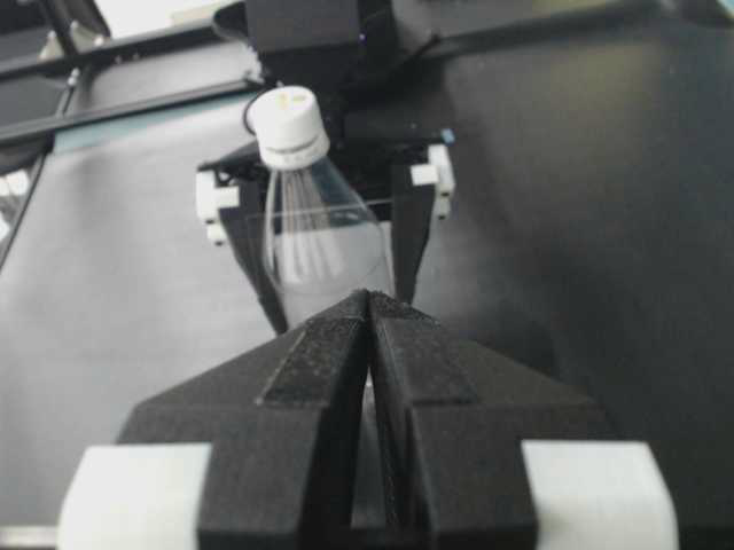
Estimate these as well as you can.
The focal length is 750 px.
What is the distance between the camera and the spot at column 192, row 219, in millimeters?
654

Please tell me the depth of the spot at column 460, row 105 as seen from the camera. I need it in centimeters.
69.9

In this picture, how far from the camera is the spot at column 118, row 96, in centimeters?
88.9

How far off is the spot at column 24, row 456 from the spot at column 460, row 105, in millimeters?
471

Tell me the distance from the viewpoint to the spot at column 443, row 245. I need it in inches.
21.9

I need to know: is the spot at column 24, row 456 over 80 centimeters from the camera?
no

